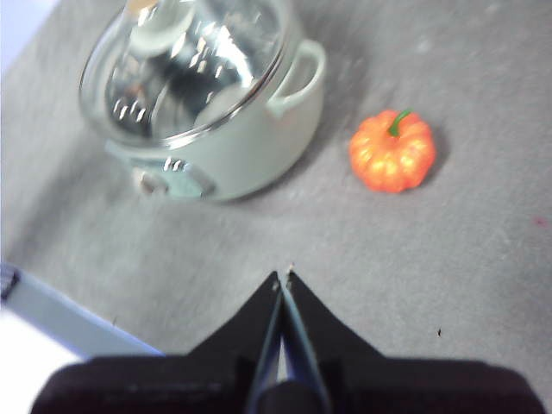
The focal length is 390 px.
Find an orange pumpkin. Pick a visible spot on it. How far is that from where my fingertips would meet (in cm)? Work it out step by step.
Where the fingertips would meet: at (282, 280), depth ≈ 13.4 cm
Orange pumpkin: at (392, 148), depth ≈ 36.4 cm
Forward = object depth - fingertip depth = 36.4 - 13.4 = 23.0 cm
Right of the fingertips ≈ 10.2 cm
Down from the fingertips ≈ -7.9 cm
Total distance = √(forward² + right² + down²) = √(23.0² + 10.2² + (-7.9)²) = 26.4 cm
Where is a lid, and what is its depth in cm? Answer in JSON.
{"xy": [175, 65], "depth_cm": 49.5}
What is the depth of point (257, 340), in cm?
8.5
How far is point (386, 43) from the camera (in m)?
0.48
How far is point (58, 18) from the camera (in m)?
0.79
